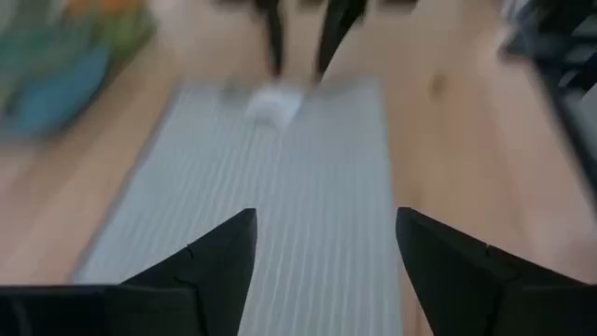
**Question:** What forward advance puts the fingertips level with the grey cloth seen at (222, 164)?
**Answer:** 11.9cm

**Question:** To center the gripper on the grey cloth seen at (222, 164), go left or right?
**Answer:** Left

